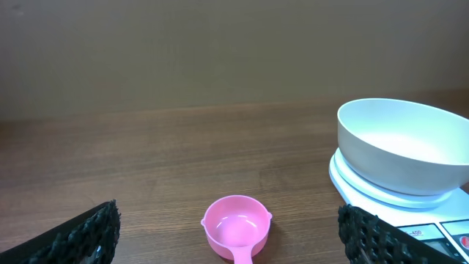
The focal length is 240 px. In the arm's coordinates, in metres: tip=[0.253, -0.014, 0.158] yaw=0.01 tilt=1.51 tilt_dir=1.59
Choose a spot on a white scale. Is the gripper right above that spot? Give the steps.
White scale: at (430, 216)
Going straight down, the gripper lands: below the picture
Offset right in the picture ≈ 0.219 m
Offset up in the picture ≈ 0.123 m
Picture right, in the arm's axes = (cos(yaw), sin(yaw)) = (cos(0.01), sin(0.01)) = (1.000, 0.010)
Picture up, in the arm's axes = (-sin(yaw), cos(yaw)) = (-0.010, 1.000)
Move = offset right · picture right + offset up · picture up = 0.219 · (1.000, 0.010) + 0.123 · (-0.010, 1.000) = (0.218, 0.125) m
New position = tip + move = (0.253, -0.014) + (0.218, 0.125) = (0.471, 0.111) m
Distance to move = √(0.218² + 0.125²) = 0.251 m
Lined up (within 0.02 m)? 0.251 ≥ 0.02, so no
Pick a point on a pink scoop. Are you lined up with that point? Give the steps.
Pink scoop: at (235, 222)
Going straight down, the gripper lands: below the picture
Offset right in the picture ≈ -0.006 m
Offset up in the picture ≈ 0.131 m
Picture right, in the arm's axes = (cos(yaw), sin(yaw)) = (cos(0.01), sin(0.01)) = (1.000, 0.010)
Picture up, in the arm's axes = (-sin(yaw), cos(yaw)) = (-0.010, 1.000)
Move = offset right · picture right + offset up · picture up = -0.006 · (1.000, 0.010) + 0.131 · (-0.010, 1.000) = (-0.007, 0.131) m
New position = tip + move = (0.253, -0.014) + (-0.007, 0.131) = (0.246, 0.117) m
Distance to move = √((-0.007)² + 0.131²) = 0.131 m
Lined up (within 0.02 m)? 0.131 ≥ 0.02, so no
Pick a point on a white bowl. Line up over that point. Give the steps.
White bowl: at (404, 138)
Going straight down, the gripper lands: below the picture
Offset right in the picture ≈ 0.252 m
Offset up in the picture ≈ 0.241 m
Picture right, in the arm's axes = (cos(yaw), sin(yaw)) = (cos(0.01), sin(0.01)) = (1.000, 0.010)
Picture up, in the arm's axes = (-sin(yaw), cos(yaw)) = (-0.010, 1.000)
Move = offset right · picture right + offset up · picture up = 0.252 · (1.000, 0.010) + 0.241 · (-0.010, 1.000) = (0.250, 0.244) m
New position = tip + move = (0.253, -0.014) + (0.250, 0.244) = (0.503, 0.230) m
Distance to move = √(0.250² + 0.244²) = 0.349 m
Already lined up (within 0.02 m)? 0.349 ≥ 0.02, so no
